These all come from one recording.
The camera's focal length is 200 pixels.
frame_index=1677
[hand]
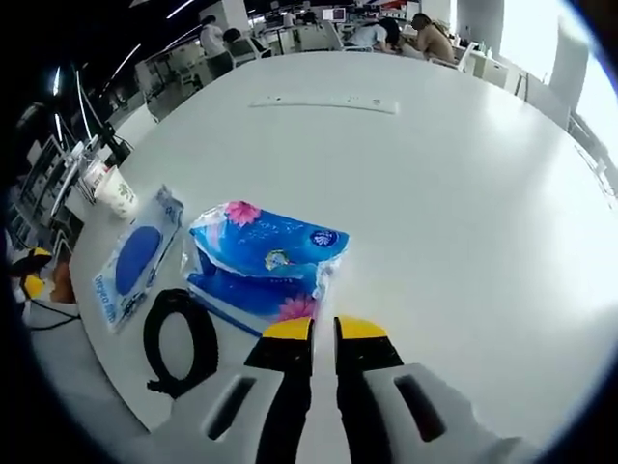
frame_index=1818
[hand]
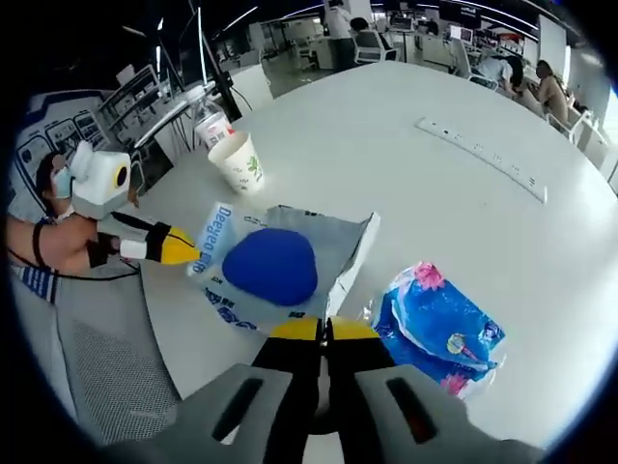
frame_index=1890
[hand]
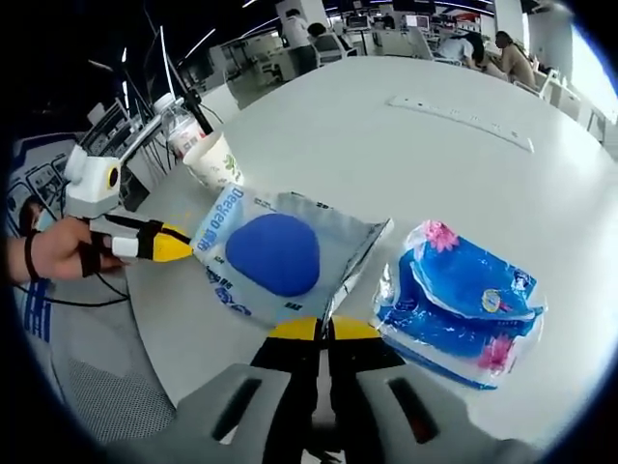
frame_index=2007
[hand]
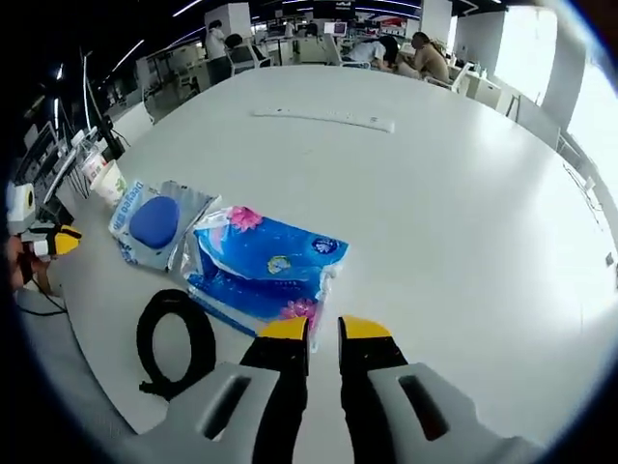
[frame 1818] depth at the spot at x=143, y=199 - 16.2in.
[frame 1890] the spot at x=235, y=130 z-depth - 17.4in.
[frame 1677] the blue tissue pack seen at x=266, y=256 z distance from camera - 6.4in.
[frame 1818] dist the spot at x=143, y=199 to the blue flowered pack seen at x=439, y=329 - 26.5in.
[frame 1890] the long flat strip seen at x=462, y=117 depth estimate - 10.2in.
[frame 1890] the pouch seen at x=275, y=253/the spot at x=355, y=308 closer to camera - The spot at x=355, y=308.
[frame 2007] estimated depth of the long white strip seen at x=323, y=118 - 13.6in.
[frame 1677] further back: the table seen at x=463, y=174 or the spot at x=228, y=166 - The spot at x=228, y=166.
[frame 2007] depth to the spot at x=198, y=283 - 6.3in.
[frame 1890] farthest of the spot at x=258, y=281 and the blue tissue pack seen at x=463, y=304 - The spot at x=258, y=281.
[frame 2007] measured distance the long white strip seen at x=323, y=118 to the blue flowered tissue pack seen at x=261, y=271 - 12.2in.
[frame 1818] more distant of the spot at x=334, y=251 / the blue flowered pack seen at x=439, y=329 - The spot at x=334, y=251.
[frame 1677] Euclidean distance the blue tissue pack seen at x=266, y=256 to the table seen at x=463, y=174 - 9.7in.
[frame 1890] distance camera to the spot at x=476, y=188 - 6.9in.
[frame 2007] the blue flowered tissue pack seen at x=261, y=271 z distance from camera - 6.2in.
